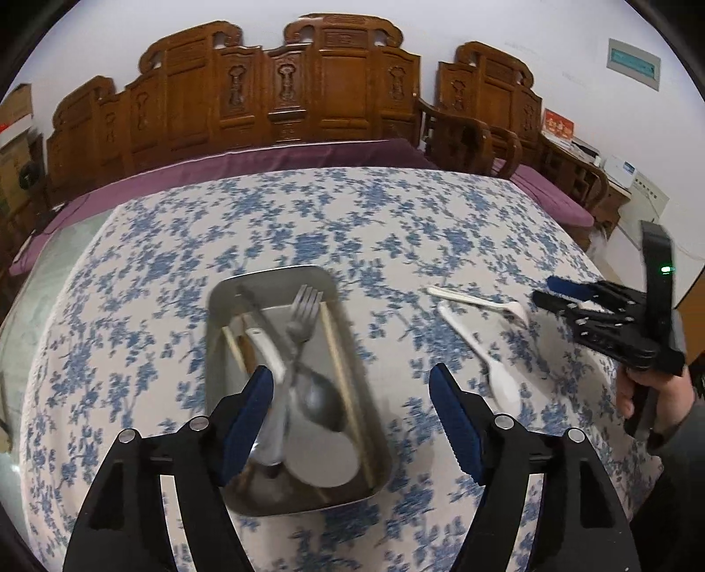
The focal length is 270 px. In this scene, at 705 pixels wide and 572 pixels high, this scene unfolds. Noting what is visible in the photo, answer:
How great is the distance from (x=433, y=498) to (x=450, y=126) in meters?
1.027

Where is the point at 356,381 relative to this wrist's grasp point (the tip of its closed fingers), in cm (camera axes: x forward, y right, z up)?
(10.9, 0.4, -4.0)

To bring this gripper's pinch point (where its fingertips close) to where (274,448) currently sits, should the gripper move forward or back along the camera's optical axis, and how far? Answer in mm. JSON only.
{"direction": "forward", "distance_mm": 39}

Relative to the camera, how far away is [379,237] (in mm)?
388

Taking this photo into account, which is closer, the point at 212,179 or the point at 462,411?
the point at 462,411

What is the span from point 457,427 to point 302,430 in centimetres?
14.0

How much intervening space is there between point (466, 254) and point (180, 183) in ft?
3.059

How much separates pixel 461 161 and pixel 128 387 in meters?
0.989

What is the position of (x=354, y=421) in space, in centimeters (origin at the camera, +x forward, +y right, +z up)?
(21.7, 0.2, -10.5)

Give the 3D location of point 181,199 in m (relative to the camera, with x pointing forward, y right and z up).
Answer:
(0.455, -0.354, 0.208)

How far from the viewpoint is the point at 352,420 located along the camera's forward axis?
0.217 meters

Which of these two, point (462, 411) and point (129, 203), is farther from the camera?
point (129, 203)

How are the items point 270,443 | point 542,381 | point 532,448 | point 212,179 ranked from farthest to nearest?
point 212,179 → point 542,381 → point 270,443 → point 532,448

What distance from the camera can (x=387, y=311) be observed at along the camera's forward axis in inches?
11.80

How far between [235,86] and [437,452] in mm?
1337

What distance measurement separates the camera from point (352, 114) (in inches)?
38.80

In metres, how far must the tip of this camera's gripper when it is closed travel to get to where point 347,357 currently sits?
0.125

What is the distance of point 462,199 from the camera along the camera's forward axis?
0.504 m

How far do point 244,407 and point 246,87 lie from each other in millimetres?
1267

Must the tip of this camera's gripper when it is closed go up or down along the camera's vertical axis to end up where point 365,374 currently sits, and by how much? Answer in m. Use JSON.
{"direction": "down", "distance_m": 0.033}

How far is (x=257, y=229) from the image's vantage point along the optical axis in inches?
15.24

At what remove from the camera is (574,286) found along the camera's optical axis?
0.216m

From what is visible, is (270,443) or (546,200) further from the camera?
(546,200)

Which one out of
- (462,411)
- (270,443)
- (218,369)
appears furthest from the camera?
(218,369)

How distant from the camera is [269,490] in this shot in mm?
169

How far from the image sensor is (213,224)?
1.300 ft

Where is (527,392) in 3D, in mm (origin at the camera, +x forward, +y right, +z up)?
(237, 190, -101)
